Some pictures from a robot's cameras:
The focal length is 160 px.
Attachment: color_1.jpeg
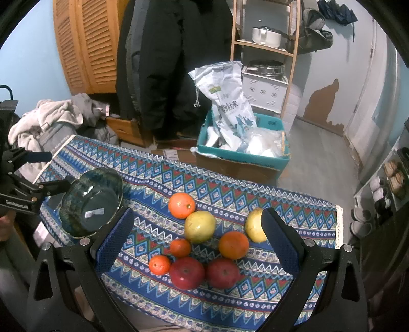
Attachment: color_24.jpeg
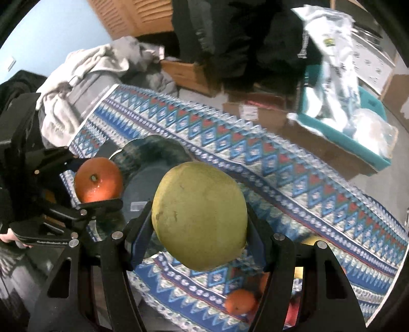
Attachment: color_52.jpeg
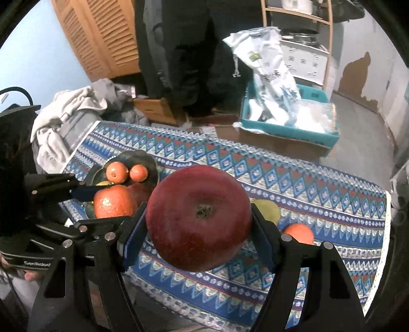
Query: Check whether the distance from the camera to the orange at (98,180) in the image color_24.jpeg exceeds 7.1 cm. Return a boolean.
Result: True
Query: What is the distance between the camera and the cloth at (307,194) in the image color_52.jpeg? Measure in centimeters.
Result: 28.6 cm
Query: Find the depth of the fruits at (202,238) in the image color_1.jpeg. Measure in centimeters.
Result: 30.2 cm
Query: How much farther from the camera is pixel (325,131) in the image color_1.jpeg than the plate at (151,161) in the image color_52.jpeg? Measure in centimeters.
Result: 86.2 cm
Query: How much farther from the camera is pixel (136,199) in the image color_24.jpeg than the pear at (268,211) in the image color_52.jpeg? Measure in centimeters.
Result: 7.1 cm
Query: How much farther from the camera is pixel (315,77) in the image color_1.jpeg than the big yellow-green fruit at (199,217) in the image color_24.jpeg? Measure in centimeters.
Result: 89.6 cm
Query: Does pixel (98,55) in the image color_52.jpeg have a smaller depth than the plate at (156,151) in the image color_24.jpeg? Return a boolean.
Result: False
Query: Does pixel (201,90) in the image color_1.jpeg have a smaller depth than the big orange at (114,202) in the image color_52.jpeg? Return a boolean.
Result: False
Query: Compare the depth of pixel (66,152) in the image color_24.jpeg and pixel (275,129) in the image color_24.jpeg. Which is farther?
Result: Pixel (275,129) in the image color_24.jpeg
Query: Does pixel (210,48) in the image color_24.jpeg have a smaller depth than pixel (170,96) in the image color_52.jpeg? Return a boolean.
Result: True
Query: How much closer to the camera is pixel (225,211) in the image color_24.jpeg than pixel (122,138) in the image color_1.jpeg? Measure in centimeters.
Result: 99.1 cm
